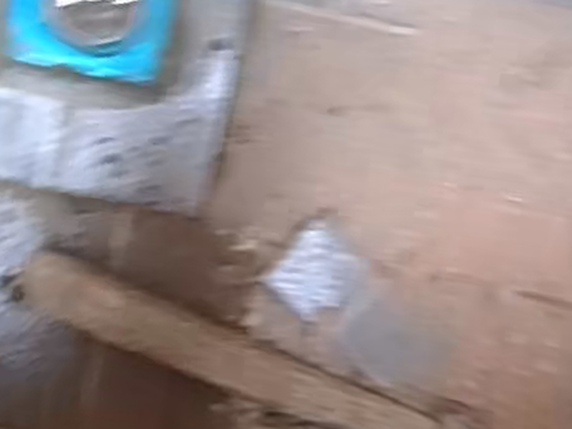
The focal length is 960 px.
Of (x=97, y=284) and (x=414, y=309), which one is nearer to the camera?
(x=97, y=284)

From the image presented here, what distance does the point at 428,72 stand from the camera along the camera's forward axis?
2.021 feet

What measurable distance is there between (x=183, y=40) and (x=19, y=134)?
120 mm

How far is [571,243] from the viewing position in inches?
25.24

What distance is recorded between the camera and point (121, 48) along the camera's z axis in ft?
1.996

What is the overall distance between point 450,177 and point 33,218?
0.269 m

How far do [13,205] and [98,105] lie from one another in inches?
3.24

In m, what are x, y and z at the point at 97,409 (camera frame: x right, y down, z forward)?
(-0.121, 0.125, 0.612)

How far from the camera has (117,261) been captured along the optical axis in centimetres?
60.2

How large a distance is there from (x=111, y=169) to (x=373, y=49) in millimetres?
185

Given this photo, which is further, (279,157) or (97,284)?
(279,157)

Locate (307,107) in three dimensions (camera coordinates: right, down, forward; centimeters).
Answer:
(1.4, -6.9, 61.4)

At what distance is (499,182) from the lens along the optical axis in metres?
0.627

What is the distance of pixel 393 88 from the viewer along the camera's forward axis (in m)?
0.617

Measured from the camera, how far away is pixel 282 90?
61.1cm

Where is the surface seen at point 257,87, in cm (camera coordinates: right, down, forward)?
(-1.8, -8.1, 60.8)

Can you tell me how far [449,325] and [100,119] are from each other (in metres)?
0.263

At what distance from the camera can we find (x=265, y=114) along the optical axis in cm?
61.0

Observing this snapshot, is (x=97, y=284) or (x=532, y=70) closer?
(x=97, y=284)

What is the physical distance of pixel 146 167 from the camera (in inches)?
23.76

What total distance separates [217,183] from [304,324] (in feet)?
0.346
